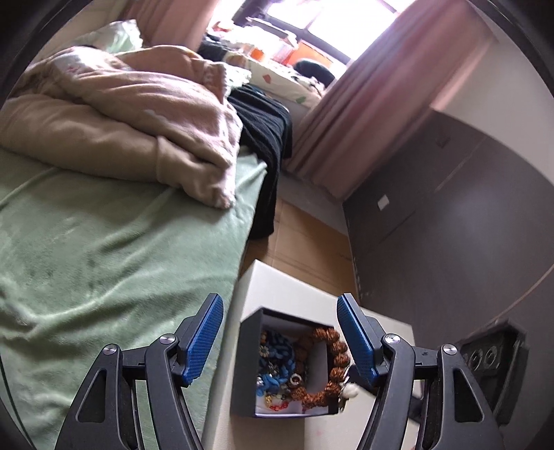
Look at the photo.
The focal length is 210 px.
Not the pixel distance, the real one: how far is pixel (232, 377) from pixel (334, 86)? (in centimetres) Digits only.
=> 147.8
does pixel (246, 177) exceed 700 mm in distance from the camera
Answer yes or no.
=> no
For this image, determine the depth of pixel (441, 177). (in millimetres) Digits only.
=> 875
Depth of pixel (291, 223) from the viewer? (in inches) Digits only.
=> 48.1
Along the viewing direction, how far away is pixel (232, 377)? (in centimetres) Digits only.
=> 19.4
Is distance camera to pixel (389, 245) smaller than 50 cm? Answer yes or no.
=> no
